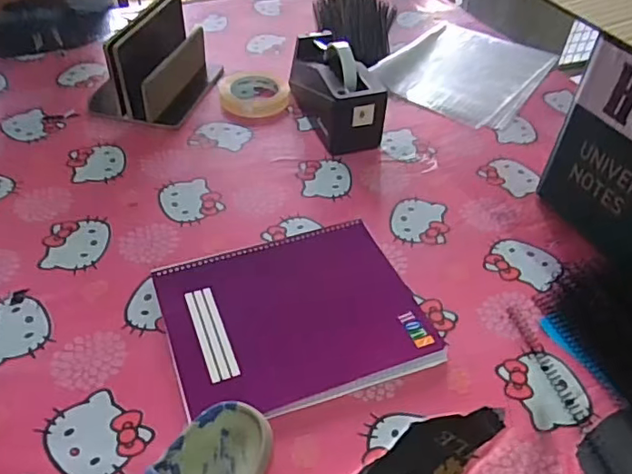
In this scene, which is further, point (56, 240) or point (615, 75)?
point (56, 240)

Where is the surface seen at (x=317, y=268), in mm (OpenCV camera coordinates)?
(2, 35, 614)

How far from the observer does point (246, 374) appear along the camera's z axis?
51.4cm

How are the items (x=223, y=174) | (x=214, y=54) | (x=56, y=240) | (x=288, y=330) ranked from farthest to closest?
(x=214, y=54)
(x=223, y=174)
(x=56, y=240)
(x=288, y=330)

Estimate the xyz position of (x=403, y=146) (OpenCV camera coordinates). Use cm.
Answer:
(12.7, -13.1, 80.8)

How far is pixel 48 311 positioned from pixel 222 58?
0.587 meters

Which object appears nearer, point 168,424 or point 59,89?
point 168,424

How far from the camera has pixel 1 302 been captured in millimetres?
574

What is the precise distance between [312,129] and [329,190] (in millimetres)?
140

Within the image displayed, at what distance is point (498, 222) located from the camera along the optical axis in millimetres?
696

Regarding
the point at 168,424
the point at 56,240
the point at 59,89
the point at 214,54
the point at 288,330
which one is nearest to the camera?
the point at 168,424

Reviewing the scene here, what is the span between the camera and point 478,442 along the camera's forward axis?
1.593 feet

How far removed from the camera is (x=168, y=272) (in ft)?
1.983

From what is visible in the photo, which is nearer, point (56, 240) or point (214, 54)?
point (56, 240)

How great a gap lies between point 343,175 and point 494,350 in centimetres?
31.1

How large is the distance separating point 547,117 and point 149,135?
62.1 centimetres

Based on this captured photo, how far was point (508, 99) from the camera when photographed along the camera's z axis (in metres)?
0.930

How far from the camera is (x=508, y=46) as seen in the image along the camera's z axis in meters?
1.081

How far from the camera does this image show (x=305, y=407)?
0.500m

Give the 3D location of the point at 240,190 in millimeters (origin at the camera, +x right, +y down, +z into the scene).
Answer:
(-99, -61, 725)

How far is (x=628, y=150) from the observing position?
0.590 metres

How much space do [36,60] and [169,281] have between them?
607 mm

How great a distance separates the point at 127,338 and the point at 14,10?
31.42 inches
